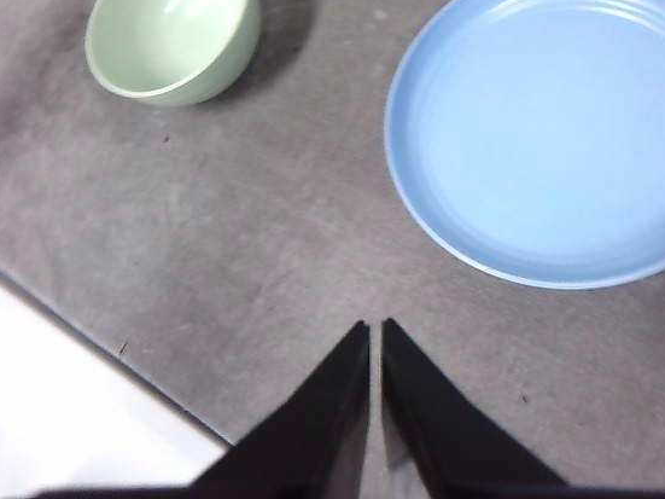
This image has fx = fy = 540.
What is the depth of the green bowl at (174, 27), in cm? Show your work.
True size ≈ 12.9 cm
Opposite edges: (89, 17), (260, 17)
Size in pixels = 260 - 89 = 171 px
Distance from the camera = focal length * true size / size in pixels = 540 * 12.9 / 171 = 40.7 cm
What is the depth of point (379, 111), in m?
0.37
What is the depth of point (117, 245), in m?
0.41
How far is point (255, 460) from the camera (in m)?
0.07
